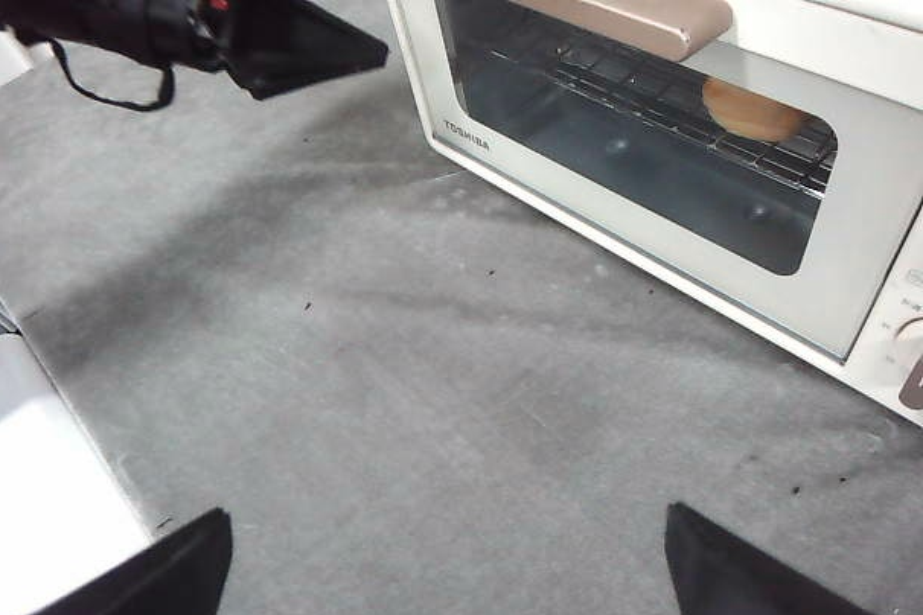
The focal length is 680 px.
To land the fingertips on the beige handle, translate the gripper 8 cm to the right, 9 cm up and 16 cm forward.
